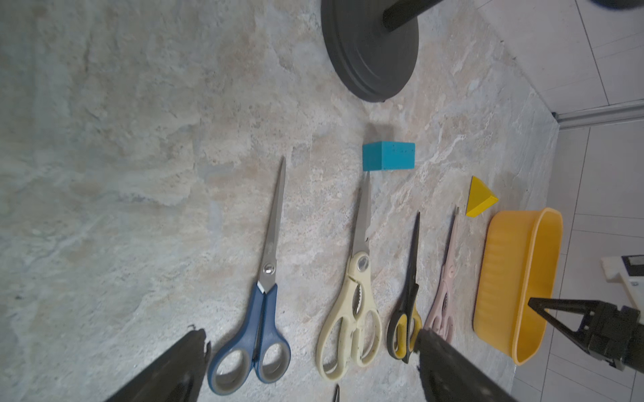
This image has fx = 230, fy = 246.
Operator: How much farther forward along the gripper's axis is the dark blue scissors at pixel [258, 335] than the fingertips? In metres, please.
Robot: Still 0.055 metres.
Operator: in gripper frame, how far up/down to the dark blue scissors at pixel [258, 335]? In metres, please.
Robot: The gripper's vertical error to the dark blue scissors at pixel [258, 335], expressed in its own frame, is 0.076 metres down.
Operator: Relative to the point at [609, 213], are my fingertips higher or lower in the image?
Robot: The fingertips are lower in the image.
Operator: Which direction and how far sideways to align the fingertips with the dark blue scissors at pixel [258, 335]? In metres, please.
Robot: Roughly 0.044 metres to the left.
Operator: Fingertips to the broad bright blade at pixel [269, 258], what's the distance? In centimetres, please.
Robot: Estimated at 9.0 centimetres.
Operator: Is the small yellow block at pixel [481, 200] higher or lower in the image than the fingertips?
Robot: In the image, the small yellow block at pixel [481, 200] appears higher than the fingertips.
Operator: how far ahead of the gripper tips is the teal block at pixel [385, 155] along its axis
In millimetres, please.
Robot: I'd say 143 millimetres.
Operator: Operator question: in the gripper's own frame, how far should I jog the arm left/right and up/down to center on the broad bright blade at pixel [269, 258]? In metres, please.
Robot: The in-plane displacement from the gripper axis to the broad bright blade at pixel [269, 258] amounts to 0.035 metres to the left and 0.024 metres down.
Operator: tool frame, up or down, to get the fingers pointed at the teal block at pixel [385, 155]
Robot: In gripper coordinates, the vertical direction toward the teal block at pixel [385, 155] is up.
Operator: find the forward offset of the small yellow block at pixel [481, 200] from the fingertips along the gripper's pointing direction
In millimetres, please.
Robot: 246 millimetres or so.
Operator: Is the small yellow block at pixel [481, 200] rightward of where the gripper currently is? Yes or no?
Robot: Yes
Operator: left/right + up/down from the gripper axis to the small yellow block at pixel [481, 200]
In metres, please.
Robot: Go 0.253 metres to the right and 0.052 metres down.
